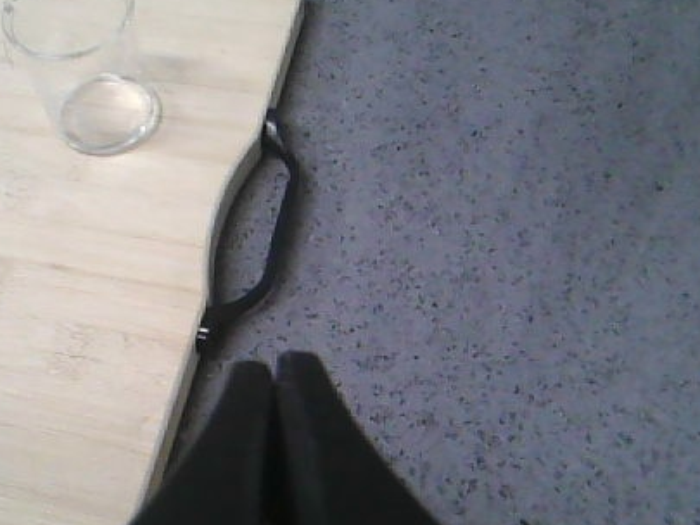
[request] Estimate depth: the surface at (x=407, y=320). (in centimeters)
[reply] roughly 32.5 centimeters
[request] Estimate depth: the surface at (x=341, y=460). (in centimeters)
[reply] roughly 8.9 centimeters
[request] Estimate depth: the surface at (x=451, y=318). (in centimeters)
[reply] roughly 32.6 centimeters
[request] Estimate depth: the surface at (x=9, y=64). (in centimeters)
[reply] roughly 36.9 centimeters
